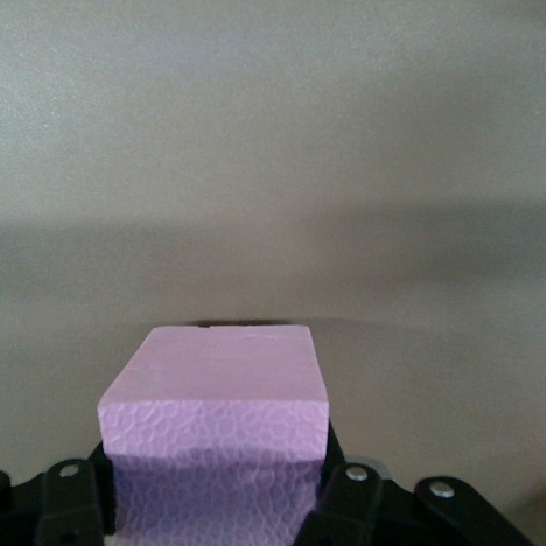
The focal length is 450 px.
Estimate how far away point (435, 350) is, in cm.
19.1
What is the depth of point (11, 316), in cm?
18.8
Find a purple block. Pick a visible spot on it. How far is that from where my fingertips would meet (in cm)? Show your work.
Where the fingertips would meet: at (226, 443), depth ≈ 16.4 cm
Purple block: at (212, 415), depth ≈ 11.4 cm
Ahead = object depth - fingertip depth = 11.4 - 16.4 = -5.0 cm
Right of the fingertips ≈ 0.0 cm
Down from the fingertips ≈ -2.6 cm
Straight-line distance = sqrt(ahead^2 + right^2 + down^2) = sqrt((-5.0)^2 + 0.0^2 + (-2.6)^2) = 5.6 cm
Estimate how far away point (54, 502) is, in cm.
9.7
